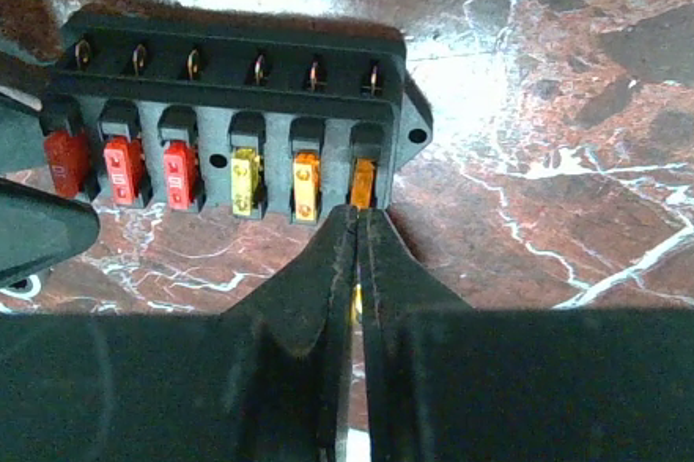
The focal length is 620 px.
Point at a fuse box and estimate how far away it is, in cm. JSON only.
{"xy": [255, 120], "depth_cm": 15.1}
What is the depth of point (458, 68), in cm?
17.1
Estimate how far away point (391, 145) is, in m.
0.154
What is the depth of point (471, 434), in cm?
3.0
